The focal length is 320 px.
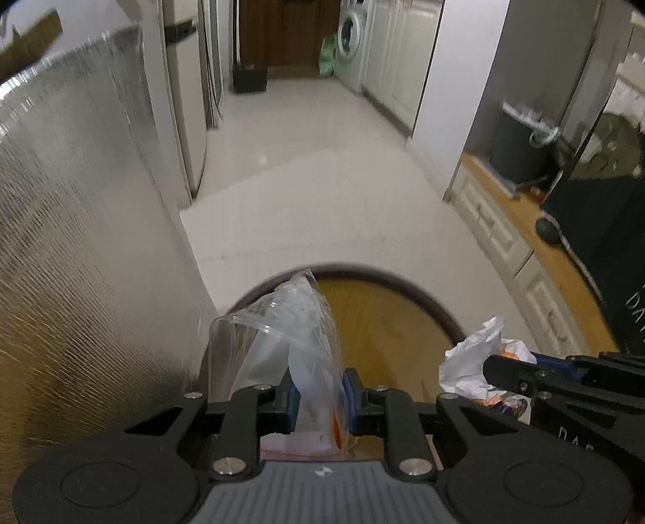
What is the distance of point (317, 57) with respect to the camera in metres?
2.539

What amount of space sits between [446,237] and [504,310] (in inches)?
14.27

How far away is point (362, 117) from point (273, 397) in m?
2.024

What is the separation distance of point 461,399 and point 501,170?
1.203 meters

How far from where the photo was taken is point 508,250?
38.49 inches

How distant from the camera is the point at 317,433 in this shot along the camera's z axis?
0.110m

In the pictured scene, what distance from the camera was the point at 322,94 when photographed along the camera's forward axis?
2.139m

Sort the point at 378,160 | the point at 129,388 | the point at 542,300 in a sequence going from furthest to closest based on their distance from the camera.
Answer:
1. the point at 378,160
2. the point at 542,300
3. the point at 129,388

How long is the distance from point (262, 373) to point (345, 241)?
3.201 feet

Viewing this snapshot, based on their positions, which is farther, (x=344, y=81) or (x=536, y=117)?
(x=344, y=81)

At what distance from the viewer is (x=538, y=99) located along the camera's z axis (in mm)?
913

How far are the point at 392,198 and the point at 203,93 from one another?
1.108 metres

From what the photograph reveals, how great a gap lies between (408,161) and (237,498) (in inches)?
64.57

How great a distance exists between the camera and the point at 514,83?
0.881 metres

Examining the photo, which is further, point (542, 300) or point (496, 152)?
point (496, 152)

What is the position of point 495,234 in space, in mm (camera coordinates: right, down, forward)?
(633, -117, 1038)

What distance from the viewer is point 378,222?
3.847 ft

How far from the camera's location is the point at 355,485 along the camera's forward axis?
0.049 meters

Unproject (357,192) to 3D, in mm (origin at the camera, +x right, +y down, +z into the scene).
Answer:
(144, -290, 1288)

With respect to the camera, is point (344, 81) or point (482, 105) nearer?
point (482, 105)

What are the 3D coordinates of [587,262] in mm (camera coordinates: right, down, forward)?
(799, -30, 709)

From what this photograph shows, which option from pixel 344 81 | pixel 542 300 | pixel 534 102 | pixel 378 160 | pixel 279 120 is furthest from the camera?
pixel 344 81

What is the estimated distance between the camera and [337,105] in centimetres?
197.7
